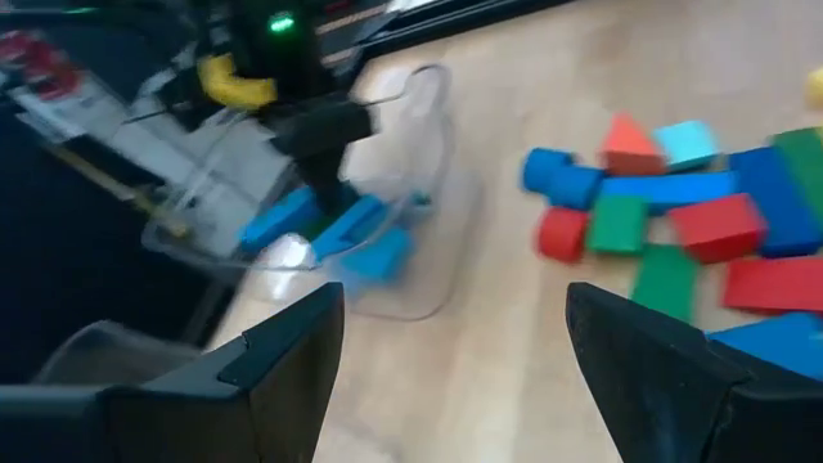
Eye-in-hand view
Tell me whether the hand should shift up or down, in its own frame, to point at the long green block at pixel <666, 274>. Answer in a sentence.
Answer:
For pointing at the long green block at pixel <666, 274>, the required vertical shift in the gripper's own frame is down.
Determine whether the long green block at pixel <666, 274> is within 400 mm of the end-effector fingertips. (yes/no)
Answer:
yes
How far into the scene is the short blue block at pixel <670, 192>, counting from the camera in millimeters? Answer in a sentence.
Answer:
The range from the camera to the short blue block at pixel <670, 192> is 257 mm.
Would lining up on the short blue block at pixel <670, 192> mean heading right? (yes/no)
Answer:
yes
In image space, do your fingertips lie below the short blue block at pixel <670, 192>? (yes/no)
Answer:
Yes.
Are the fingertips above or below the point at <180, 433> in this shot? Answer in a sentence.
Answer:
The fingertips appear above the point at <180, 433> in the shot.
